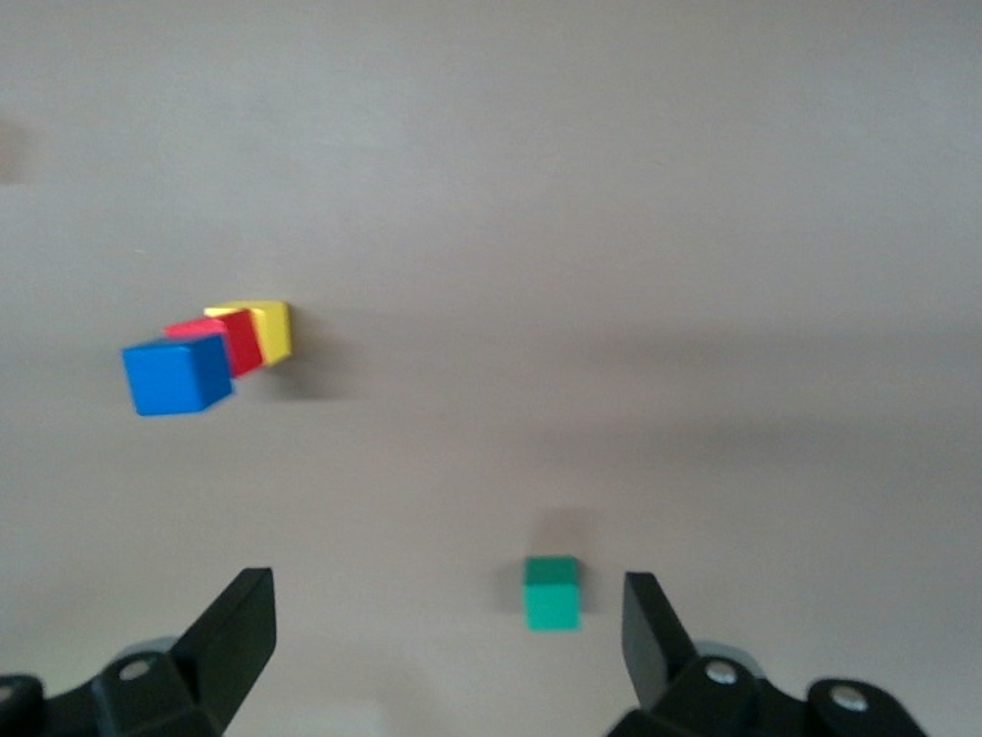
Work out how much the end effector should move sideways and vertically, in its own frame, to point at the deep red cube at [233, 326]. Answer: 19 cm left, 6 cm up
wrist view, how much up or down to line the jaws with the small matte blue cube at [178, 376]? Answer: 3 cm up
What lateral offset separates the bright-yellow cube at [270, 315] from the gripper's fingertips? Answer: 18 cm left
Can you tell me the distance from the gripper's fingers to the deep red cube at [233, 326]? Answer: roughly 37 cm
